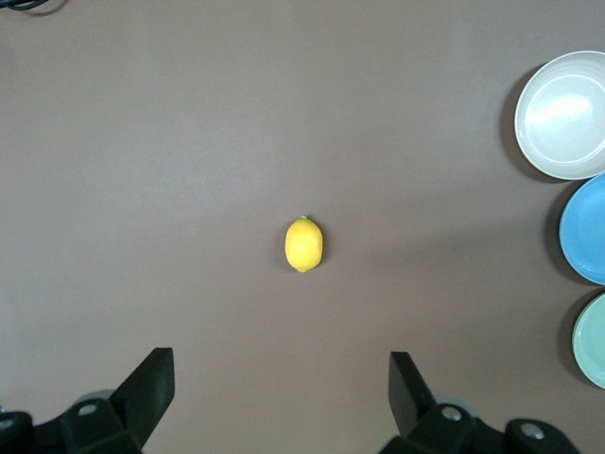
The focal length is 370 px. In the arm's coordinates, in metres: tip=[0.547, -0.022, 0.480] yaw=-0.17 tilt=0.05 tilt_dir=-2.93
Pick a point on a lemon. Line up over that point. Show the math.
Lemon: at (303, 236)
Where the gripper would land: (311, 241)
Gap right in the image ≈ -0.012 m
Gap up in the image ≈ 0.008 m
Image right, in the arm's axes = (cos(yaw), sin(yaw)) = (cos(-0.17), sin(-0.17)) = (0.986, -0.169)
Image up, in the arm's axes = (-sin(yaw), cos(yaw)) = (0.169, 0.986)
Move = gap right * image right + gap up * image up = -0.012 * (0.986, -0.169) + 0.008 * (0.169, 0.986) = (-0.010, 0.010) m
Target = tip + move = (0.547, -0.022) + (-0.010, 0.010) = (0.537, -0.012) m
Length of the move = sqrt((-0.010)^2 + 0.010^2) = 0.014 m
Lined up before moving (within 0.02 m)? 0.014 < 0.02, so yes
